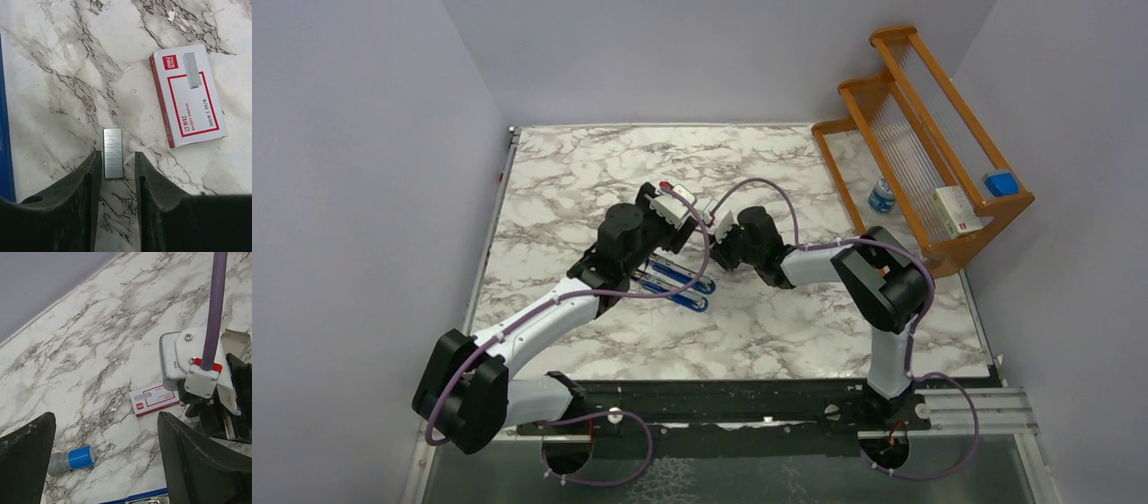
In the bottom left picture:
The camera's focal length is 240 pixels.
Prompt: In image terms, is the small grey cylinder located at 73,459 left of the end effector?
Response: Yes.

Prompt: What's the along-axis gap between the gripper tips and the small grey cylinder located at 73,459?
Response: 2.2 in.

